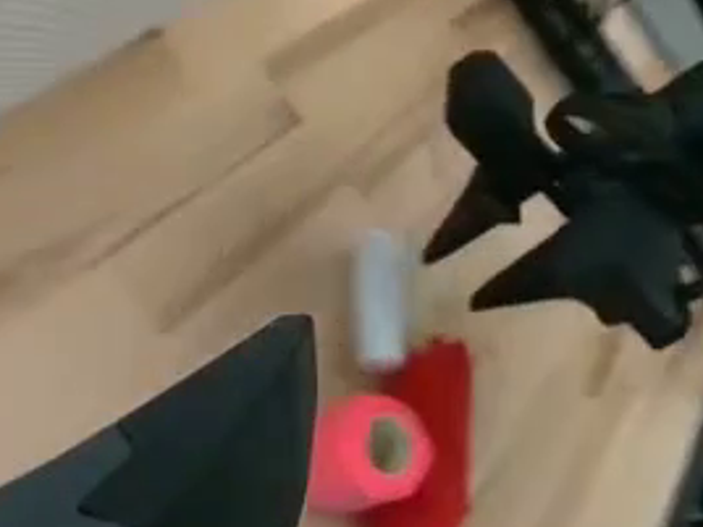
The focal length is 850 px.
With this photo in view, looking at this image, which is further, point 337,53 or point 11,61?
point 337,53

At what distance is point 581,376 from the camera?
572mm

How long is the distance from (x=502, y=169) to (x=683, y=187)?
0.276 ft

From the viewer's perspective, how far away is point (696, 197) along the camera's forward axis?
14.38 inches

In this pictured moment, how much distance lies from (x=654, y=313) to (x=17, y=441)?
0.269m

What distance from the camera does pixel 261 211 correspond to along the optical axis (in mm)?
453

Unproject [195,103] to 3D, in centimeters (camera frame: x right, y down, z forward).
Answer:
(-8.0, -8.4, 44.8)

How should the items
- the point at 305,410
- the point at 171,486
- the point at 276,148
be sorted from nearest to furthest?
1. the point at 171,486
2. the point at 305,410
3. the point at 276,148

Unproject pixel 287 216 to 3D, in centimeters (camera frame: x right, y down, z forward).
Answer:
(-3.3, -2.6, 46.1)

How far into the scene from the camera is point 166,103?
1.436 ft

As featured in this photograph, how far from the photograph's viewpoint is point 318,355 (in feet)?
1.462

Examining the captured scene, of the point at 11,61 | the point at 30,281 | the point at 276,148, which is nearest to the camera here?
the point at 11,61

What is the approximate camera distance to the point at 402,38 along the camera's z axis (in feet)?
1.877

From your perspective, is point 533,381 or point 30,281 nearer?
point 30,281

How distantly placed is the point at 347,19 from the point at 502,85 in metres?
0.181

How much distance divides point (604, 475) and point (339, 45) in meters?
0.327

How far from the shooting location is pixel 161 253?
0.409 metres

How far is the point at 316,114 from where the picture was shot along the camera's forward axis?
0.500 m

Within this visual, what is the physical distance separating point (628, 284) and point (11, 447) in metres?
0.259

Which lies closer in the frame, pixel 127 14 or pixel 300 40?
pixel 127 14

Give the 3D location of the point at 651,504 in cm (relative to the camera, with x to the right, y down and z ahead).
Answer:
(20.5, 16.5, 57.2)

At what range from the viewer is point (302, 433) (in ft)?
0.332

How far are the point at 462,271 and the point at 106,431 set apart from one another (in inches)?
18.27
